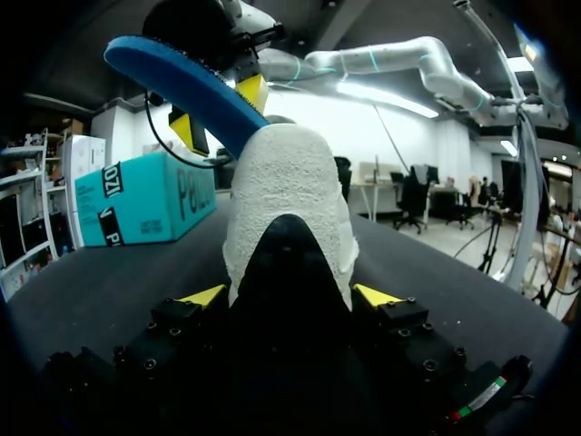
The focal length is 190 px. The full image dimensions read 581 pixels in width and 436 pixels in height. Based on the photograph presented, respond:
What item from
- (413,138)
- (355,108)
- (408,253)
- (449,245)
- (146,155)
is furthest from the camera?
(413,138)

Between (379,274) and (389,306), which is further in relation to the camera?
(379,274)

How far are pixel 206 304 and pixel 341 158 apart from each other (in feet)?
7.746

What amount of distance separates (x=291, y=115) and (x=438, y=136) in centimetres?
380.8

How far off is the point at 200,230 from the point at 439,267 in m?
0.413

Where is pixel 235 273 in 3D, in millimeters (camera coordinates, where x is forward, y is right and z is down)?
(83, -25, 23)

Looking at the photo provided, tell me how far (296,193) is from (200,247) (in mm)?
236

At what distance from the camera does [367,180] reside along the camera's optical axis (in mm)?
3201

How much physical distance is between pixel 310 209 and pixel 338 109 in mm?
3716

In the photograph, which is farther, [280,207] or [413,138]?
[413,138]

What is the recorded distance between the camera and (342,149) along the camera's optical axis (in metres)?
3.210

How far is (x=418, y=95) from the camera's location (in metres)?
2.640

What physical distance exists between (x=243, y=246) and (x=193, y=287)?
116 millimetres

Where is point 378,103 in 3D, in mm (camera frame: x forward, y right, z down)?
(3090, 1792, -2465)

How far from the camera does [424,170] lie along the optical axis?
2198 mm

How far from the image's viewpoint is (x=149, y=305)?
12.1cm

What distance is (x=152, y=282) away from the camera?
158mm

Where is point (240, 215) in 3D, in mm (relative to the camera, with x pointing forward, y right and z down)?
(86, -23, -3)

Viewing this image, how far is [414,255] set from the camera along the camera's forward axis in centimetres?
20.7

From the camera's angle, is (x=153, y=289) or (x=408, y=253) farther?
(x=408, y=253)

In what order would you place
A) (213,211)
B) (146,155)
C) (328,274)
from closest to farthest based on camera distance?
(328,274), (146,155), (213,211)

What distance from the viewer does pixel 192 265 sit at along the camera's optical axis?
20.5 centimetres

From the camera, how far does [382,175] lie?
10.818 feet
